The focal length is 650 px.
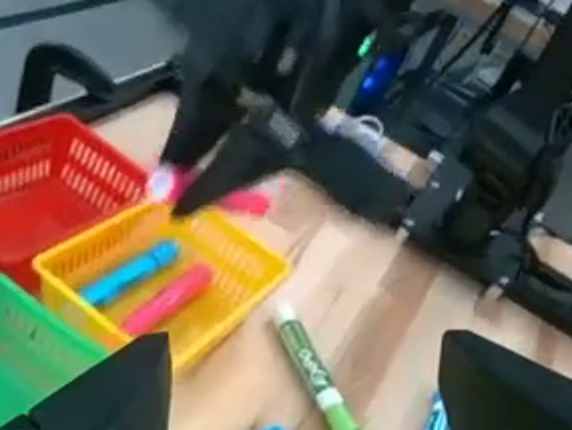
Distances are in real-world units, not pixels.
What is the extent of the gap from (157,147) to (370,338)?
0.921ft

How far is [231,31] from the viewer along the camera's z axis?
29.2 cm

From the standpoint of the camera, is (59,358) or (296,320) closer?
(59,358)

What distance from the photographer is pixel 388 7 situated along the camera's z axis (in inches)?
12.70

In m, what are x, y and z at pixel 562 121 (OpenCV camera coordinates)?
(0.244, -0.082, 0.591)

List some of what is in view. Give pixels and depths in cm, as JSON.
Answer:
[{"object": "red marker", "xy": [169, 300], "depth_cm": 46.1}, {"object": "yellow bin", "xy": [207, 294], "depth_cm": 50.4}, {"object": "green marker", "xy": [314, 376], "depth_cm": 46.2}]

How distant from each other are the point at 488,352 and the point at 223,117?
277mm

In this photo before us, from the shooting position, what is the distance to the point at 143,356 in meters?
0.09

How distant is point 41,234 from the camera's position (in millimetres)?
486

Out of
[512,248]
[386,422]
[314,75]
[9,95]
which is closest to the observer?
[314,75]

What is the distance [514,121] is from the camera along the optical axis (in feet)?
1.98

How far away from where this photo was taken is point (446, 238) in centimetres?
66.6

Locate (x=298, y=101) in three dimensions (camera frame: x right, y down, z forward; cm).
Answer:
(0.6, -5.6, 32.6)

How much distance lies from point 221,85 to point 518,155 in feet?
1.17

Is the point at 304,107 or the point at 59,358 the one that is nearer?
the point at 304,107

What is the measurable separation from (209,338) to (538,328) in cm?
38.3

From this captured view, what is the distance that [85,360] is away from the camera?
357 mm

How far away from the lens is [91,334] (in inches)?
14.99
